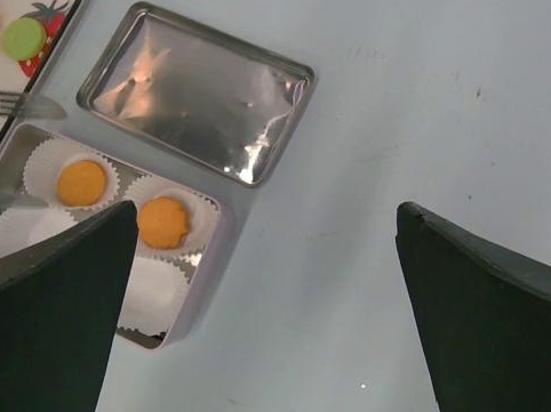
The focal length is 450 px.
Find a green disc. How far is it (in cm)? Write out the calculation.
Pixel: (25, 37)
Edges: (7, 55), (39, 23)
Apparent size = √((39 − 7)² + (55 − 23)²) = 45 px
Real size ≈ 4.4 cm
Distance from the camera = focal length × real size ÷ apparent size = 450 × 4.4 ÷ 45 = 44.0 cm
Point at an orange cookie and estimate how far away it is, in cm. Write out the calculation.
Pixel: (162, 217)
Edges: (163, 198), (163, 248)
Apparent size = 248 − 198 = 50 px
Real size ≈ 4.0 cm
Distance from the camera = focal length × real size ÷ apparent size = 450 × 4.0 ÷ 50 = 36.0 cm
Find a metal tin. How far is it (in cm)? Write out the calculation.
Pixel: (221, 101)
Edges: (169, 149), (222, 33)
Apparent size = √((222 − 169)² + (149 − 33)²) = 128 px
Real size ≈ 11.7 cm
Distance from the camera = focal length × real size ÷ apparent size = 450 × 11.7 ÷ 128 = 41.1 cm
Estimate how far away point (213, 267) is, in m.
0.35
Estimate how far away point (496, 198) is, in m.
0.34
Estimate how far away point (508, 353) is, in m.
0.08
